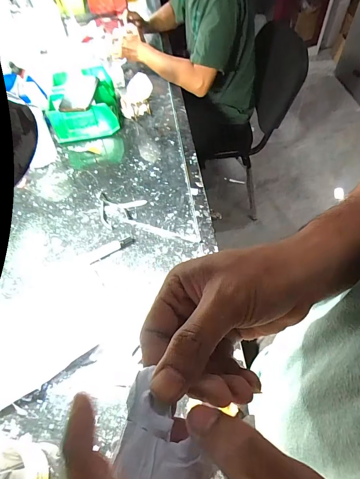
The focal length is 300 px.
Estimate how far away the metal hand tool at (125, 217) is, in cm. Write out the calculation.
Edge pixels: (101, 220), (200, 239)
Physical size across the line of sight: about 21.3 cm
Apparent size = sqrt((200 - 101)^2 + (239 - 220)^2) = 101 px
Depth = focal length * physical size / apparent size = 300 * 21.3 / 101 = 63.3 cm
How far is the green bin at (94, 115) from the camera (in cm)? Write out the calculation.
Edge pixels: (83, 68), (83, 141)
Physical size across the line of sight: about 20.2 cm
Apparent size = 141 - 68 = 73 px
Depth = focal length * physical size / apparent size = 300 * 20.2 / 73 = 83.0 cm
